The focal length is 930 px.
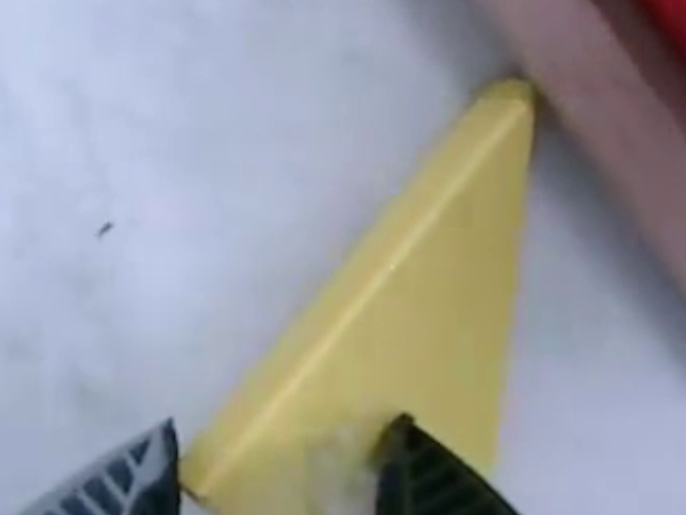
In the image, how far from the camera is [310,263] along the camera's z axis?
14.3 cm

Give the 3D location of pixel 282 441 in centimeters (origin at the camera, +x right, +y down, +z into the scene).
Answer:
(-0.8, 2.6, 12.9)

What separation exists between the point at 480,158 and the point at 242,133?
0.113 feet

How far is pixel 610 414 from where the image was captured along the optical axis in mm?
151

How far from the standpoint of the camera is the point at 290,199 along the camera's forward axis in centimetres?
14.0

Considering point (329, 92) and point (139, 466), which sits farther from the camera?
point (329, 92)

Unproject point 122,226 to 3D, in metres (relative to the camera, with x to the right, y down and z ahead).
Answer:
(-0.033, -0.005, 0.139)

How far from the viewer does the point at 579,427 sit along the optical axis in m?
0.15

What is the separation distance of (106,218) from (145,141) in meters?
0.01

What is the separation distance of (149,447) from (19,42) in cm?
6.1

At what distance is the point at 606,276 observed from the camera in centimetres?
14.6

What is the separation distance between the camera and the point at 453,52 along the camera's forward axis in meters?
0.14

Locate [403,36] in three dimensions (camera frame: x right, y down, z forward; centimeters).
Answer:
(0.9, -3.2, 13.8)

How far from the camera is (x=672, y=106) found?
0.462 feet

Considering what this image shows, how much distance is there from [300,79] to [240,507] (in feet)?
0.20

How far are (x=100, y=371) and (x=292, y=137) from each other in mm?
48

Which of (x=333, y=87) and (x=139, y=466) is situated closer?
(x=139, y=466)

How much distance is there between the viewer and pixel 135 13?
0.433ft

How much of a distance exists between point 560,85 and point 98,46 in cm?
6.5

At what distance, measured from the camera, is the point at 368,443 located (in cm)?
13.6

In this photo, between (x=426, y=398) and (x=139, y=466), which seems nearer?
(x=139, y=466)
